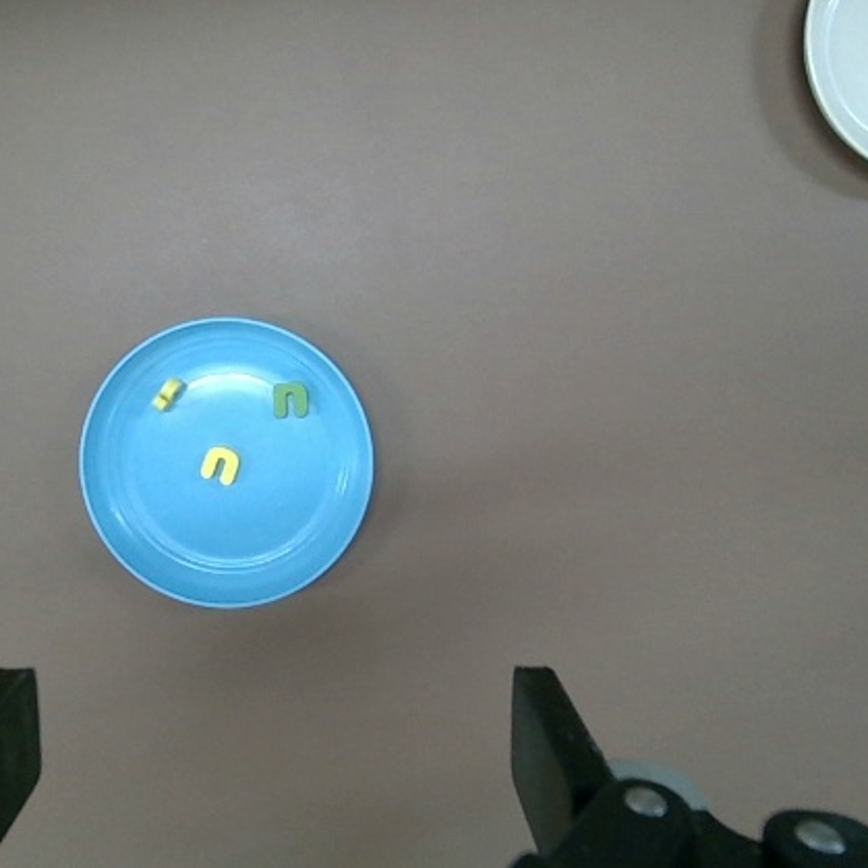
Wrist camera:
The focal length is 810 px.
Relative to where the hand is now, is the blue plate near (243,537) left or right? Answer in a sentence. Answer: The blue plate is positioned to the gripper's left.
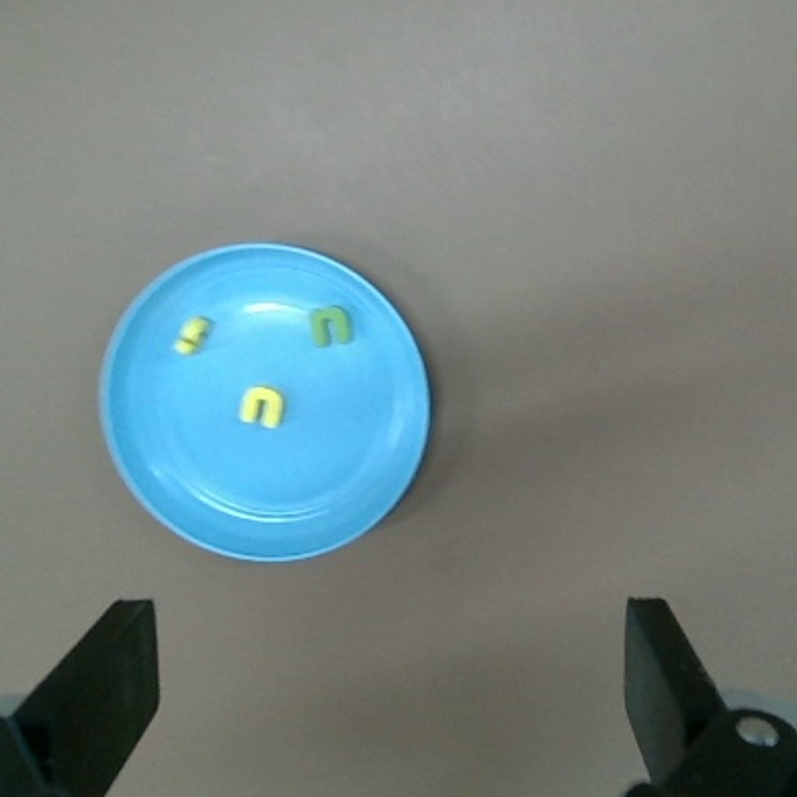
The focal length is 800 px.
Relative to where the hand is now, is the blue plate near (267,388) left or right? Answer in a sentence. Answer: The blue plate is positioned to the gripper's left.
